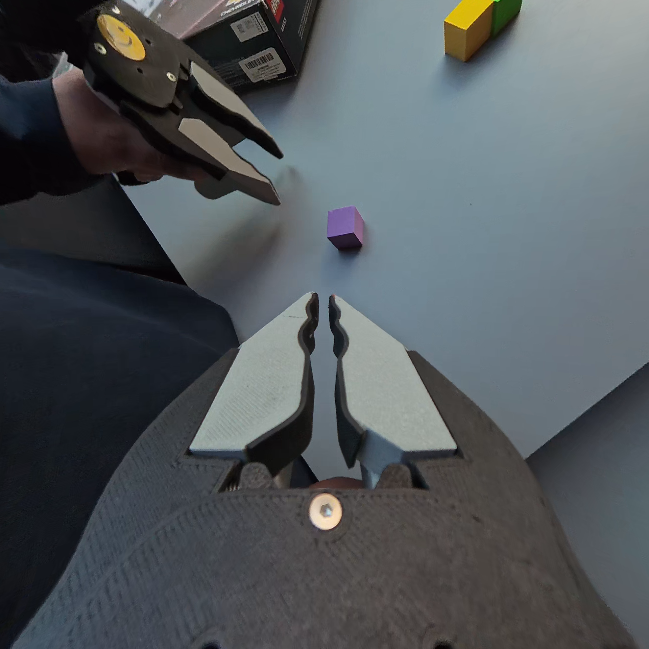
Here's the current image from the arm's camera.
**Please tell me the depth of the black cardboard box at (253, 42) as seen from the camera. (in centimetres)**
Estimated at 28.7 centimetres.

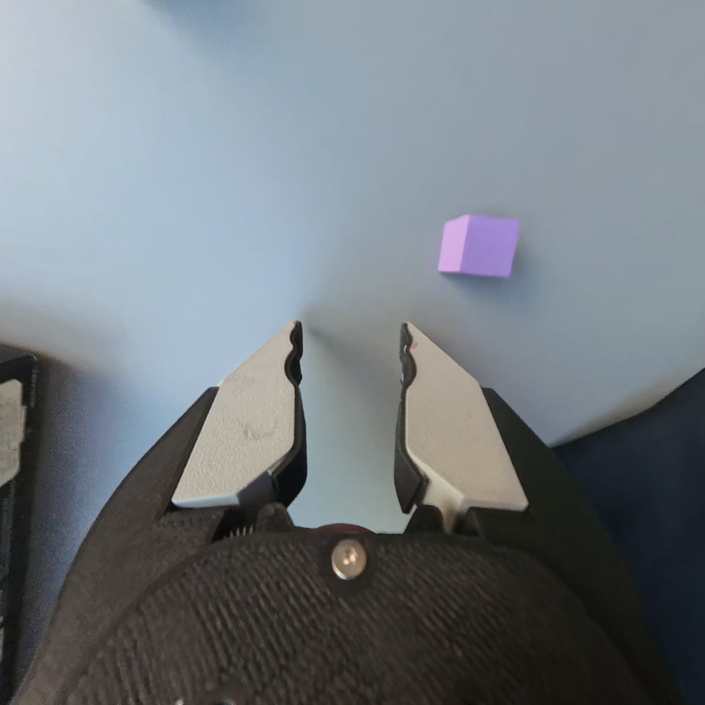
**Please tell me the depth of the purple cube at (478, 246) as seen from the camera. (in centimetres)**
Estimated at 13.4 centimetres.

